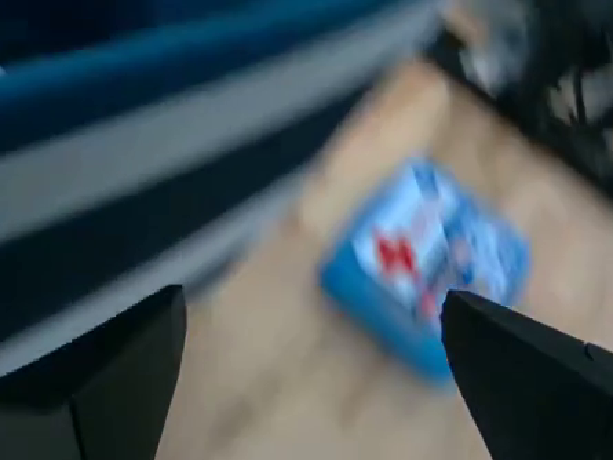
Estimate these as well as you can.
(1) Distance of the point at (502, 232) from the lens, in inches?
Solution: Close to 15.8 inches.
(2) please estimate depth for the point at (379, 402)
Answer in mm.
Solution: It's about 318 millimeters away.
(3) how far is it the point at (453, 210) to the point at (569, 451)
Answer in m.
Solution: Somewhere around 0.321 meters.
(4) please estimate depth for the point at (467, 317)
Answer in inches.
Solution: It's roughly 3.7 inches from the lens.
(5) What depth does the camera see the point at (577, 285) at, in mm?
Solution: It's roughly 454 millimeters from the lens.
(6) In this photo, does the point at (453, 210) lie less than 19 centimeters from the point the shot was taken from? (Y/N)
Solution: N
